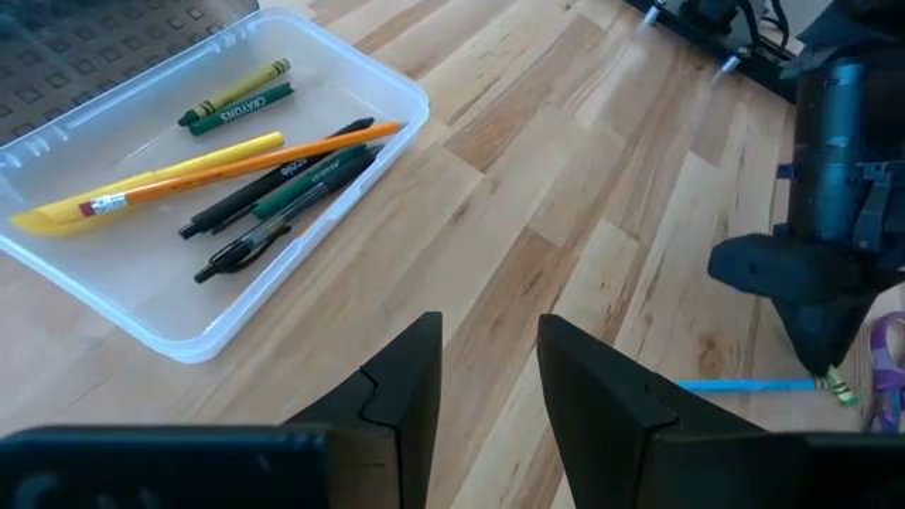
Input: With x increasing to the right across the image, is the x-coordinate of the green crayon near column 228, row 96 less than that of the yellow pencil near column 54, row 219?
Output: no
Input: To stop the yellow pencil near column 54, row 219 from being pushed sideways into the green crayon, which side of the yellow pencil near column 54, row 219 should a stopper go on, left or right, as the camera sees it?
Output: right
Input: Which side of the orange pencil near column 108, row 204 do I nudge, right or left, so it ends up farther from the middle of the image?
Output: right
Input: Suppose the image is mirrored across its vertical midline. Is the orange pencil near column 108, row 204 then left or right of centre?
Output: right
